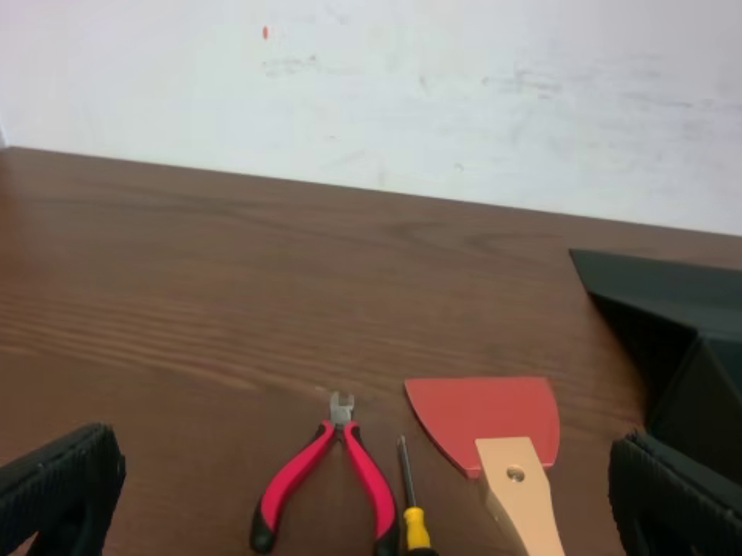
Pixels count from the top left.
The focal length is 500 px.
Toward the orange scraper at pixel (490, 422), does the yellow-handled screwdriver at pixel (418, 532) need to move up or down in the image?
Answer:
Up.
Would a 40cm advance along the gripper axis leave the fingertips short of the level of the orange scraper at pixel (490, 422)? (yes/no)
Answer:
No.
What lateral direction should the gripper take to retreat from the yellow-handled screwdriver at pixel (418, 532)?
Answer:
Left.
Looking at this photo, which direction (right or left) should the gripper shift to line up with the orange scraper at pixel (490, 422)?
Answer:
Right.
